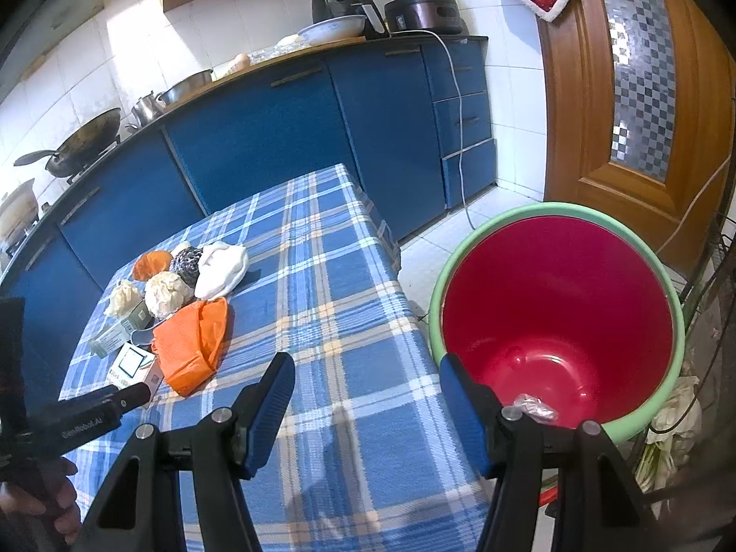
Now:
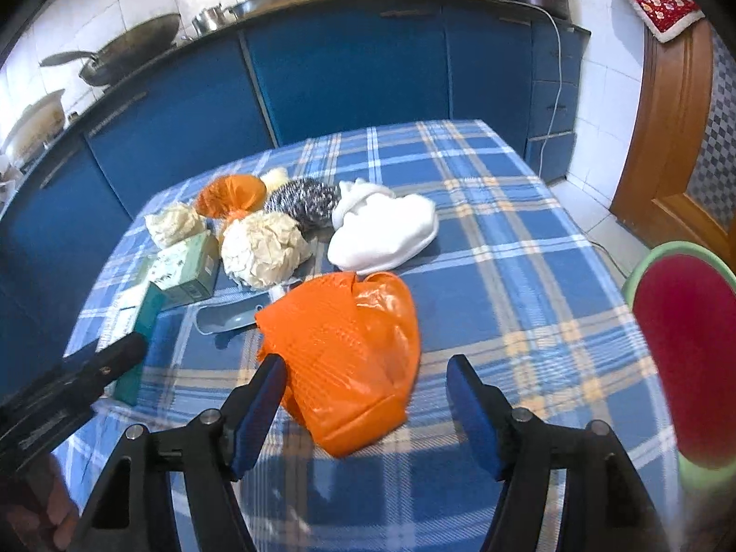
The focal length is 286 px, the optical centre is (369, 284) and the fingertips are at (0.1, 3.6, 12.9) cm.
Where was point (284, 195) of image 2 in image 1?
[176, 260]
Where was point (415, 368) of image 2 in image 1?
[219, 347]
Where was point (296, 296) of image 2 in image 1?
[173, 317]
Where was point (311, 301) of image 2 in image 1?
[178, 318]
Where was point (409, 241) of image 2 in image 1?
[229, 276]
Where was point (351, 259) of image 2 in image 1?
[206, 292]
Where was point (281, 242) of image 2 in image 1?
[169, 289]
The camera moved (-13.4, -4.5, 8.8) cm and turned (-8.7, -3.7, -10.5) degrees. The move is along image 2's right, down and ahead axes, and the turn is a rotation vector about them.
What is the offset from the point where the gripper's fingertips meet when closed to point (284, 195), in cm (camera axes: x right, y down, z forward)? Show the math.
Same point in image 1: (176, 260)
Lens distortion: too large to triangulate
Depth ≈ 19.9 cm
Right of the camera ≈ -6.3 cm
Down from the camera ≈ -6.6 cm
Offset = (right, down, depth) - fingertips = (-6.3, -6.6, 19.9) - (0.1, 3.6, 12.9) = (-6.4, -10.2, 7.0) cm
Between the fingers? no
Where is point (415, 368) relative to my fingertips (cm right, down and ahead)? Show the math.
Same point in image 1: (219, 347)
Lens distortion: too large to triangulate
Depth ≈ 13.1 cm
Right of the camera ≈ 2.2 cm
Down from the camera ≈ 4.0 cm
Offset = (right, down, depth) - fingertips = (2.2, 4.0, 13.1) - (0.1, 3.6, 12.9) = (2.1, 0.4, 0.2) cm
Between the fingers? maybe
